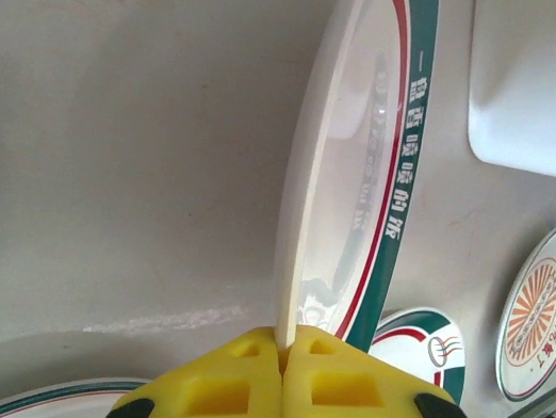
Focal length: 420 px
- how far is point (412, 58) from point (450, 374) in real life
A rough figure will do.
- Close to 25 cm.
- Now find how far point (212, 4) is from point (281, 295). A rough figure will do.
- 13 cm or so.
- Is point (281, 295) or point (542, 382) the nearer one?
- Going with point (281, 295).
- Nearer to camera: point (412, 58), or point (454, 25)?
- point (412, 58)
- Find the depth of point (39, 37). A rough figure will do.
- The camera is 13 cm from point (39, 37).
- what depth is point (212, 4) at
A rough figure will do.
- 16 cm.
